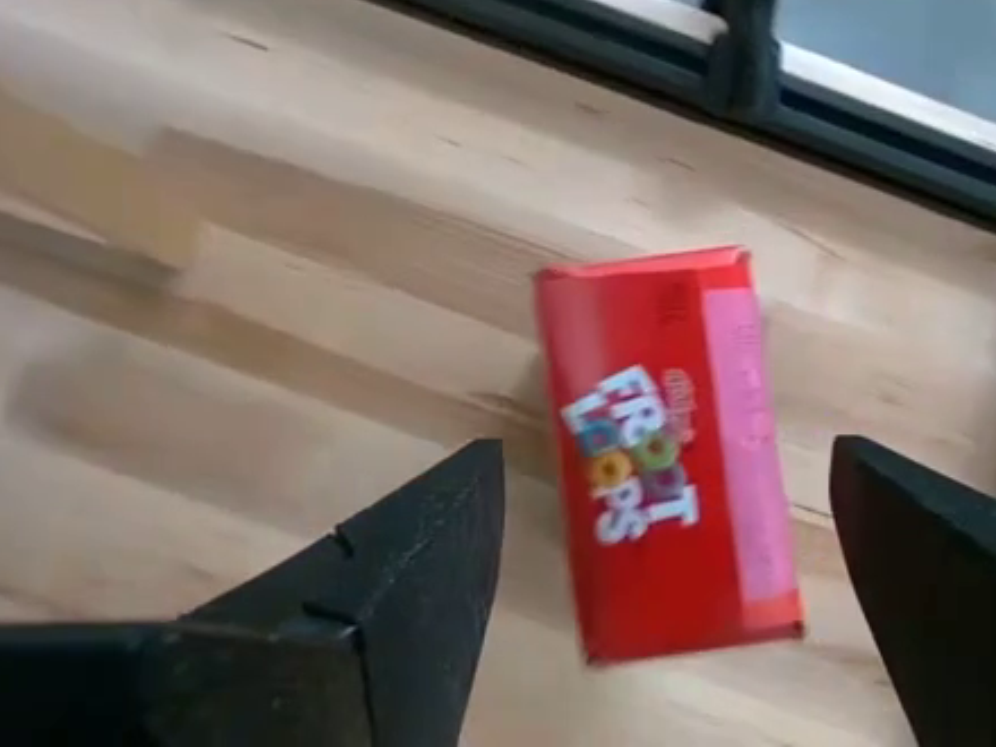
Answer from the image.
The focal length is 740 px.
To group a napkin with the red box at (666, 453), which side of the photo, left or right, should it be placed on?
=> Right
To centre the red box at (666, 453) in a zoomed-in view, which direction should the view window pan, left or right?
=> Right
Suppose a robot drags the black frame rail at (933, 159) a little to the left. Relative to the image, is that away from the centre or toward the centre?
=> Toward the centre
